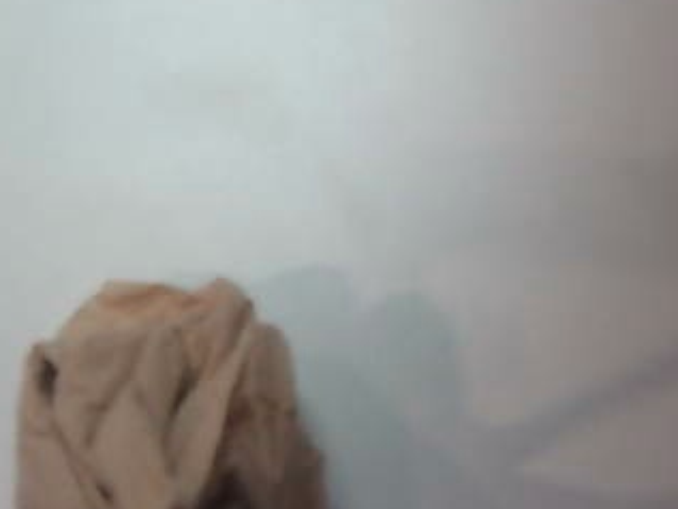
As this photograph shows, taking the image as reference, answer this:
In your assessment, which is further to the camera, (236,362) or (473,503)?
(473,503)

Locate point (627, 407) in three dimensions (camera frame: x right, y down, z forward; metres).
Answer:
(0.039, 0.021, 0.140)

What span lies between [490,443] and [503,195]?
0.036 metres

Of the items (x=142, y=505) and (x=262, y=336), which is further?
(x=262, y=336)

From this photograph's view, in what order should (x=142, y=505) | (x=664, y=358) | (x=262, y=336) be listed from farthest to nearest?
1. (x=664, y=358)
2. (x=262, y=336)
3. (x=142, y=505)

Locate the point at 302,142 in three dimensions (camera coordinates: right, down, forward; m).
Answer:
(-0.006, -0.017, 0.149)

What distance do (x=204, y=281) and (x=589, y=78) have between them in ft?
0.215

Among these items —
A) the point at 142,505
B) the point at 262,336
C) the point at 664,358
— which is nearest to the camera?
the point at 142,505

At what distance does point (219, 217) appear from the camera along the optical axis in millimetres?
147

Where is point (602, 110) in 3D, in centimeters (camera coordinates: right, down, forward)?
(3.9, -2.2, 14.9)

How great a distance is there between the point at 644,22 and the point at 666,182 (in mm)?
25

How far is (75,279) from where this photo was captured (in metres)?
0.146

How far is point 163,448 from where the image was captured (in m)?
0.105

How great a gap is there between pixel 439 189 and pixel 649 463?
0.046 metres

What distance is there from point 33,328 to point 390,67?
0.223 ft

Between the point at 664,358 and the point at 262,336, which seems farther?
the point at 664,358

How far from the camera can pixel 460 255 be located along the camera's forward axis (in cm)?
14.5

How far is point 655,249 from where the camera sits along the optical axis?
0.144 metres

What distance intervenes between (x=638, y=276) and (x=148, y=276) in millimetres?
71

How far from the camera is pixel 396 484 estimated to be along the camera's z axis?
13.8 centimetres

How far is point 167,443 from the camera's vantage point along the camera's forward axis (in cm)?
10.7

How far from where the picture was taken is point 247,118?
0.150 meters

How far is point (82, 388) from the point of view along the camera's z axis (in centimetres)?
11.3
